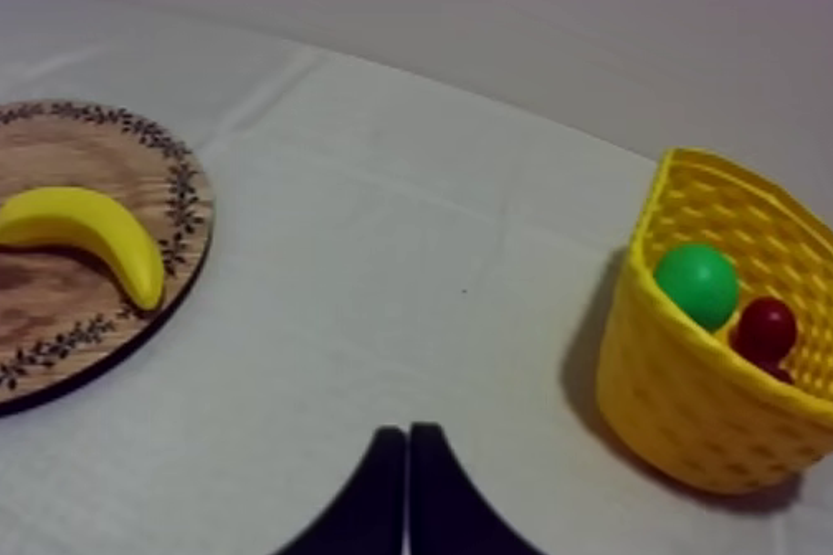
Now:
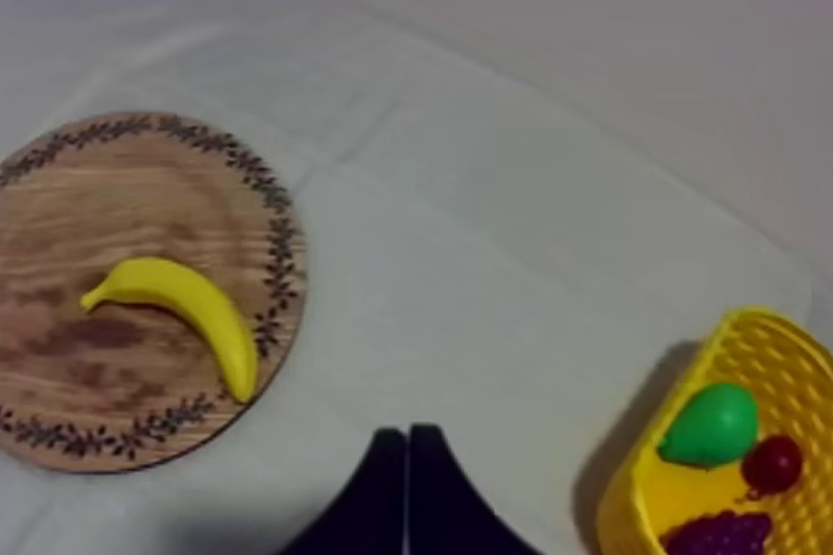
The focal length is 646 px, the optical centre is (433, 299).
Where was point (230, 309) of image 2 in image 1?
[131, 217]
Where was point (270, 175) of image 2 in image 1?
[167, 135]
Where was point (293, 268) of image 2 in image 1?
[197, 199]
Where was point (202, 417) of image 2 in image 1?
[99, 336]
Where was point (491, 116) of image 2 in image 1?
[379, 91]
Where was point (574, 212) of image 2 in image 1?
[480, 153]
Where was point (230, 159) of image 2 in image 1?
[125, 126]
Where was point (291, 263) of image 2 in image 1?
[195, 196]
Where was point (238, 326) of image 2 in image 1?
[141, 234]
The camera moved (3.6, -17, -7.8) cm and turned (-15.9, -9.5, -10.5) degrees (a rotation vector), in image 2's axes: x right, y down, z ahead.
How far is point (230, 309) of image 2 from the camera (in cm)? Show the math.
In image 1: (131, 217)
Lens distortion: too large to triangulate
Depth ~ 40.3 cm
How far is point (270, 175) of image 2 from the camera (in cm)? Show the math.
In image 1: (167, 135)
Lens distortion: too large to triangulate
Depth ~ 48.1 cm
